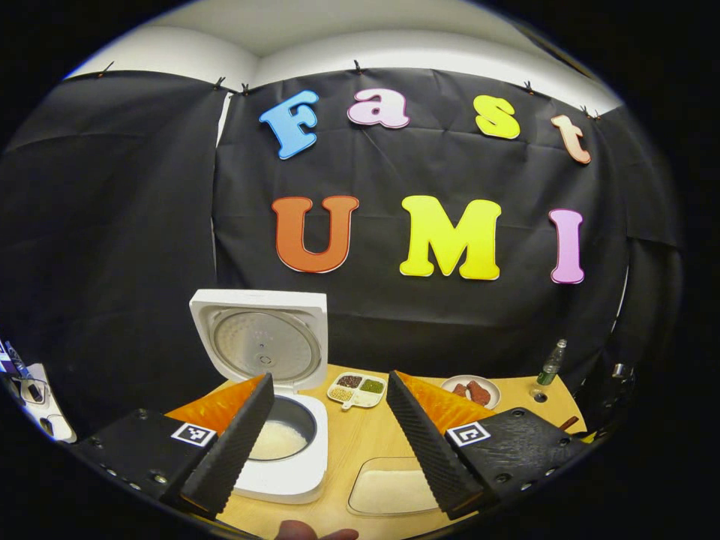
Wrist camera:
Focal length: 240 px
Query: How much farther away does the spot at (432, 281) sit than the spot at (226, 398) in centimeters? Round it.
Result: Estimated 67 cm.
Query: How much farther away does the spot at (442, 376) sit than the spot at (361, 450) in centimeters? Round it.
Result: Estimated 41 cm.
